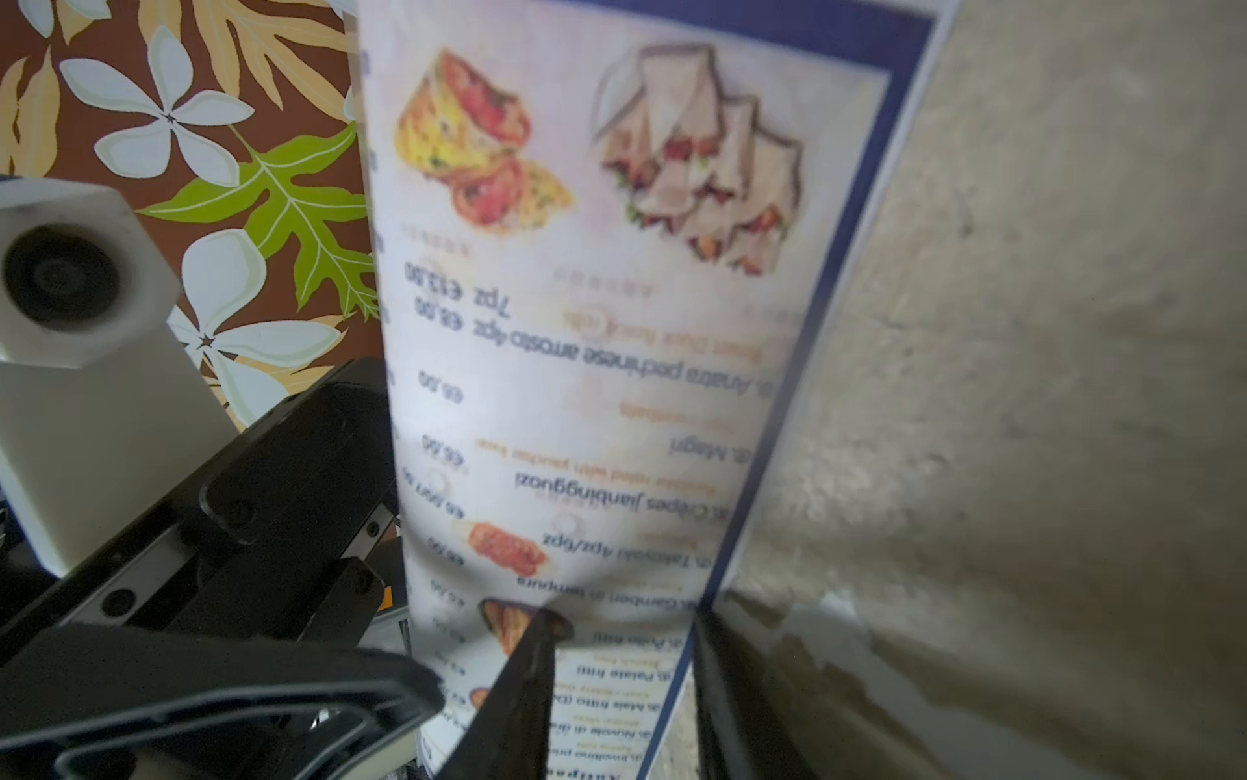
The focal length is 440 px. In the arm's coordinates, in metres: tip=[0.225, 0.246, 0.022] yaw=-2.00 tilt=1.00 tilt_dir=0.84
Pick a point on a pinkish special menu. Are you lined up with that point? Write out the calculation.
Pinkish special menu: pixel (630, 164)
Going straight down, the gripper lands at: (641, 629)
Error right in the picture ~ 0.019 m, ignoring height (the point only appears left of the landing spot because of the viewpoint)
Error up in the picture ~ 0.084 m
Picture right, in the arm's axes = (cos(yaw), sin(yaw)) = (cos(-2.00), sin(-2.00)) = (-0.416, -0.909)
Picture up, in the arm's axes = (-sin(yaw), cos(yaw)) = (0.909, -0.416)
Move = error right * picture right + error up * picture up = 0.019 * (-0.416, -0.909) + 0.084 * (0.909, -0.416) = (0.068, -0.052) m
Goal = tip + move = (0.225, 0.246) + (0.068, -0.052) = (0.293, 0.194) m
Distance to move = sqrt(0.068**2 + (-0.052)**2) = 0.086 m
Lined up (within 0.02 m)? 0.086 >= 0.02, so no
